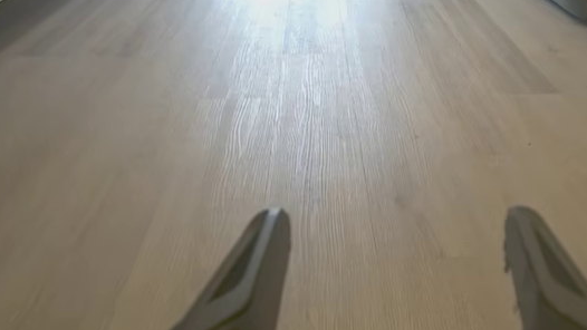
The surface at <22, 242> sits 3.1 feet from the camera.
Of the surface at <499, 56> and the surface at <423, 138>, the one nearer the lens is the surface at <423, 138>.
The distance of the surface at <2, 25> from the surface at <56, 71> is about 1.7 feet.
Measured in 3D, the distance from the surface at <423, 138> to the surface at <22, 242> is 2.4 feet.
